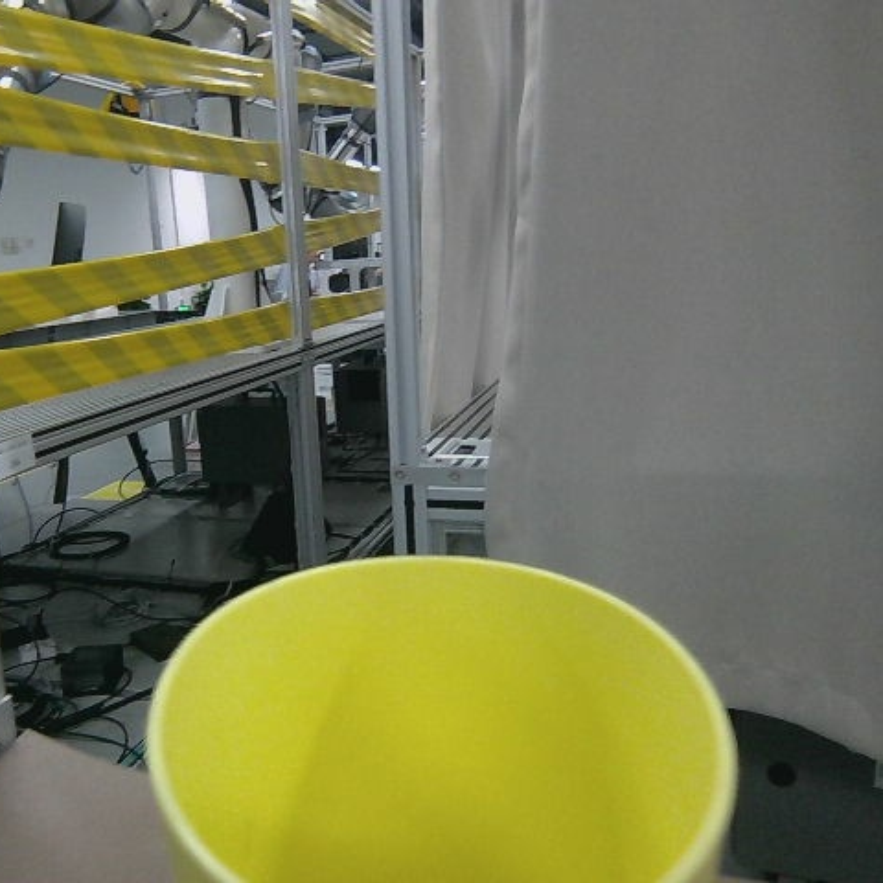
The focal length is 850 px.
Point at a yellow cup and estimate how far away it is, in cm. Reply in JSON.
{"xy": [464, 771], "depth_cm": 16.1}
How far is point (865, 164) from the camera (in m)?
0.679
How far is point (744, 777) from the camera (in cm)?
107.1
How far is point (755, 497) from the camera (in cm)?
77.3
